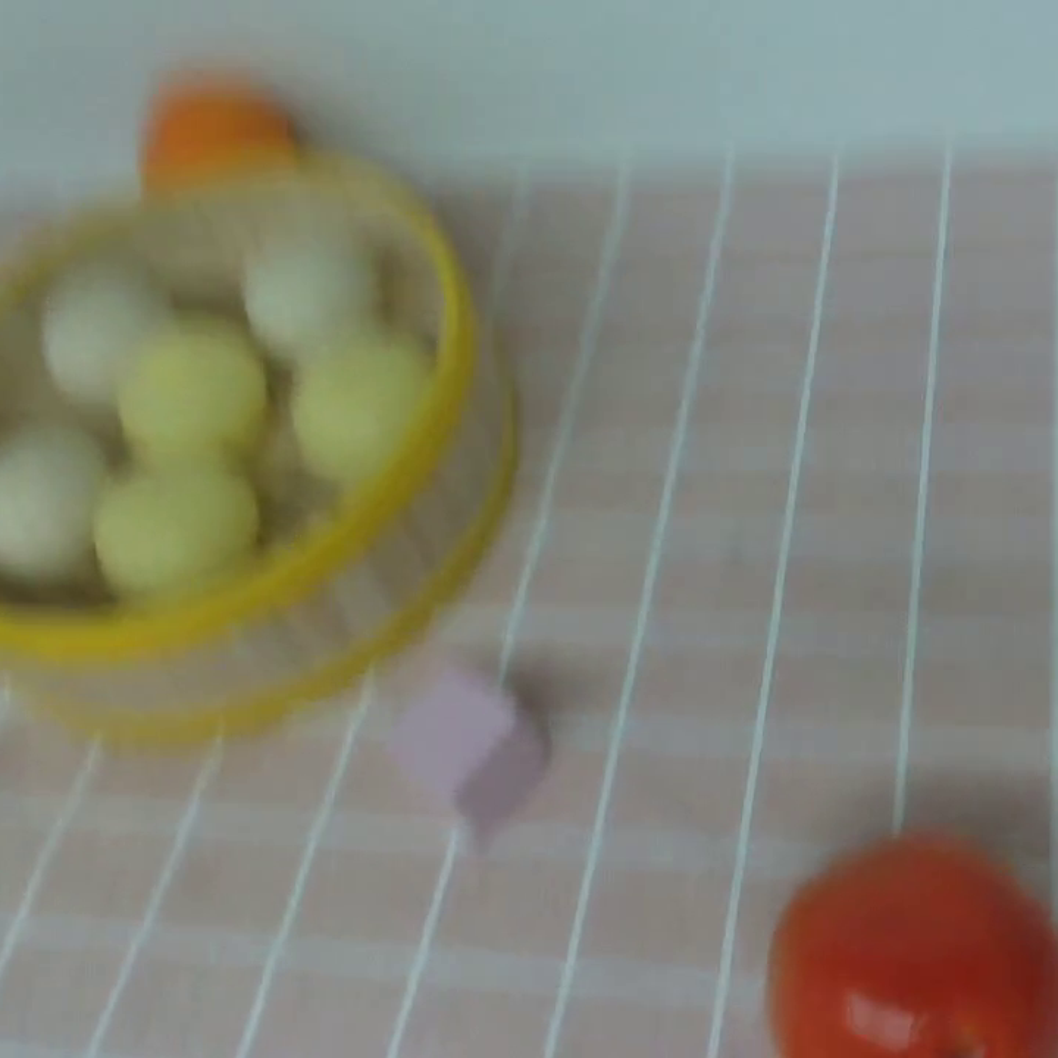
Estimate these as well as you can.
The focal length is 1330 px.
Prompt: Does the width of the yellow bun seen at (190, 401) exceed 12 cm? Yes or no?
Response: no

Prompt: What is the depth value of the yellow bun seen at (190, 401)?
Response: about 48.7 cm

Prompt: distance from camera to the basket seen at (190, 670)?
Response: about 43.3 cm

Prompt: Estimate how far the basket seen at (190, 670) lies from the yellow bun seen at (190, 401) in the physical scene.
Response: about 11.0 cm

